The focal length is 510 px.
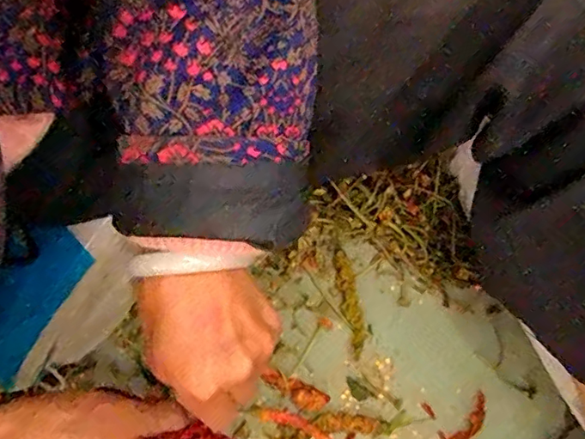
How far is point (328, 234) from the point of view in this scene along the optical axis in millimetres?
410

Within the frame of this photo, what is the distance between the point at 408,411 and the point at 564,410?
11.7 centimetres

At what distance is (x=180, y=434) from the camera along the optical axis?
0.968ft

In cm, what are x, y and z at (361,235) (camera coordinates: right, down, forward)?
(5.6, 1.3, 40.9)

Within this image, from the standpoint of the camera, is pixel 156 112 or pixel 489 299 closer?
pixel 156 112

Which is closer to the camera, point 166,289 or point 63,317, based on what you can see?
point 166,289

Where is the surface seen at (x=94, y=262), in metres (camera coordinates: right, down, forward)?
(-0.133, 0.029, 0.354)

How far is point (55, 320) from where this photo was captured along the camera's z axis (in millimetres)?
347

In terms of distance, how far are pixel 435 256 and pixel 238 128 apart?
0.217 metres

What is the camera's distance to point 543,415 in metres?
0.381

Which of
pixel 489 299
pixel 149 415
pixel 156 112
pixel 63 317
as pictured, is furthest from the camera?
pixel 489 299

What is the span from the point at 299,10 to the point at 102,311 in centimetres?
23.9

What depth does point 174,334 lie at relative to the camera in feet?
0.876

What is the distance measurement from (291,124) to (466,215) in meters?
0.190

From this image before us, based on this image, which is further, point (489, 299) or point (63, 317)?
point (489, 299)

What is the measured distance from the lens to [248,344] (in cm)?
27.3

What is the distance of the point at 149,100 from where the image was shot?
24.7cm

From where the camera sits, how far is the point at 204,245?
0.257 m

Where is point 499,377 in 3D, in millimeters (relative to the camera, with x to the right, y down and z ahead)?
(162, 123, 395)

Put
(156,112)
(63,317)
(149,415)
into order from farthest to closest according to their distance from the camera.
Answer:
1. (63,317)
2. (149,415)
3. (156,112)

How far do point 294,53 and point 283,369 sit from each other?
243 mm

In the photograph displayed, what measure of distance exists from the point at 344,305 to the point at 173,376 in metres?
0.170

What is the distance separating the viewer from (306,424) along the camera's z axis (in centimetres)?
37.8
